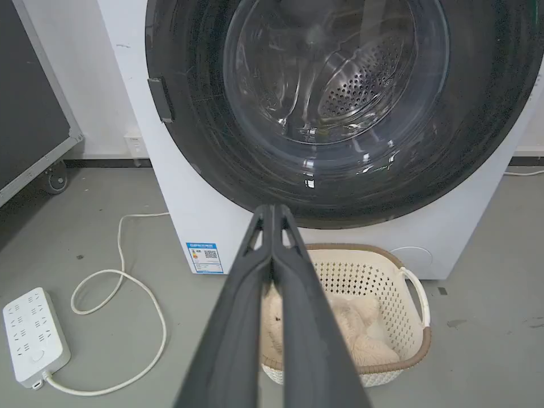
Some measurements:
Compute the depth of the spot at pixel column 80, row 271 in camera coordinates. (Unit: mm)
773 mm, roughly.
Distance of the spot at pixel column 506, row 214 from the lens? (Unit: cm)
Roughly 81.9 cm from the viewpoint.
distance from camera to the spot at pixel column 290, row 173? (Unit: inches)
Maybe 18.6 in.
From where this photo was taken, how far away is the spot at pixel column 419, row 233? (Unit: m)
Its depth is about 0.542 m.
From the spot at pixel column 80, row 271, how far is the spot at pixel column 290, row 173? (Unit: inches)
It's about 26.7 in.
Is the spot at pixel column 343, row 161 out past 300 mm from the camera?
Yes.
